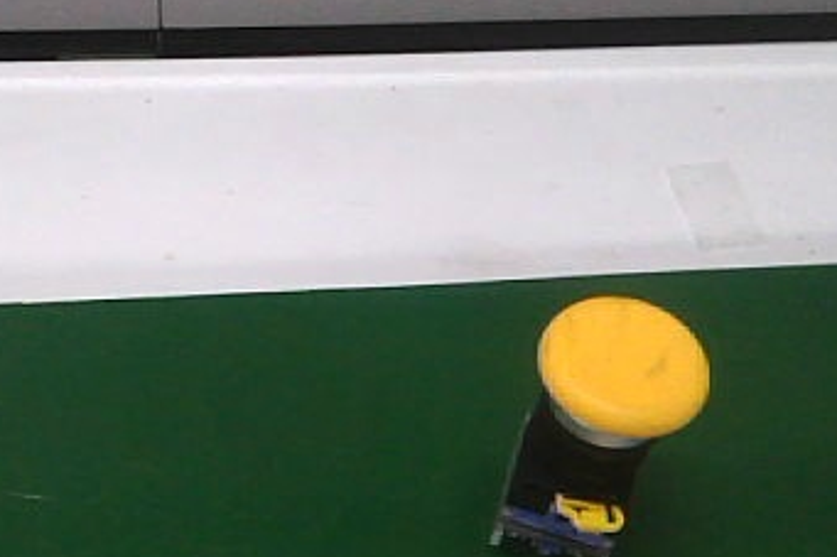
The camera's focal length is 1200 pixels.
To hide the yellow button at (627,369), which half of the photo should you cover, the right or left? Right
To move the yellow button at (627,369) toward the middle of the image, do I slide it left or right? Left
